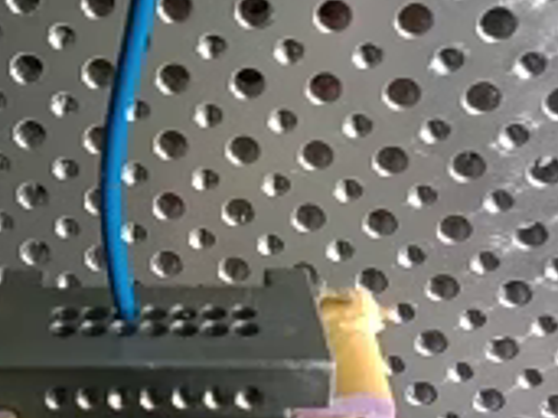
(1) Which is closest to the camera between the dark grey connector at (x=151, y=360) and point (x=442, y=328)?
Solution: Pretty sure it's the dark grey connector at (x=151, y=360).
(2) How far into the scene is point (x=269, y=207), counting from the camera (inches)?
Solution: Depth: 11.0 inches.
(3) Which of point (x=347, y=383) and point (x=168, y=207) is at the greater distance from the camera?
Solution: It would be point (x=168, y=207).
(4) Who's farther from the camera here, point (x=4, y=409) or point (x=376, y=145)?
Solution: The more distant is point (x=376, y=145).
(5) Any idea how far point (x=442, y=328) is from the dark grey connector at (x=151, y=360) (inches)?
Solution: Straight line: 7.8 inches.
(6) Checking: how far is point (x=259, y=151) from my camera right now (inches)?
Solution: Roughly 10.7 inches.
